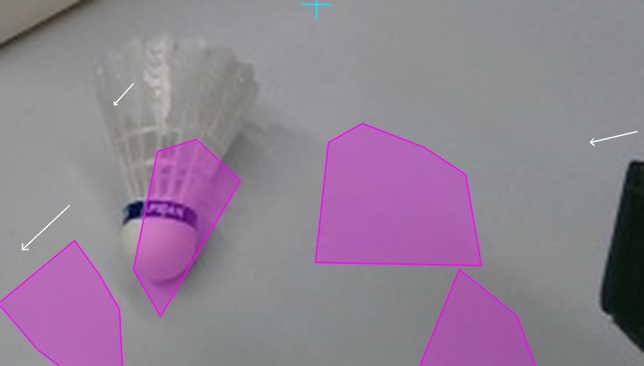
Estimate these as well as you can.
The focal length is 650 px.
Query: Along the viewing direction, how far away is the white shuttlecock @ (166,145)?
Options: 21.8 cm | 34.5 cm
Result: 21.8 cm
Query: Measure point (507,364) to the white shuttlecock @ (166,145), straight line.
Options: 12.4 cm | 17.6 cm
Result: 12.4 cm
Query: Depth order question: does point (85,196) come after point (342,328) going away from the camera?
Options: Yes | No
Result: Yes
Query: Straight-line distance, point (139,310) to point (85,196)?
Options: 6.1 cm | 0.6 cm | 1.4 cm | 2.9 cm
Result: 6.1 cm
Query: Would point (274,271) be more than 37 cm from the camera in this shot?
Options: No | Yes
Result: No
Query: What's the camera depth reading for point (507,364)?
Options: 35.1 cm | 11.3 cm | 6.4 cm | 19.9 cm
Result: 19.9 cm
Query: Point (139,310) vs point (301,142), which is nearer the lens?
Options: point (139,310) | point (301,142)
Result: point (139,310)
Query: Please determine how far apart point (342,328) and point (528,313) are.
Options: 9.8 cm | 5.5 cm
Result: 5.5 cm
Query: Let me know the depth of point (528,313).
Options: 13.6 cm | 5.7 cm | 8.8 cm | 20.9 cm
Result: 20.9 cm
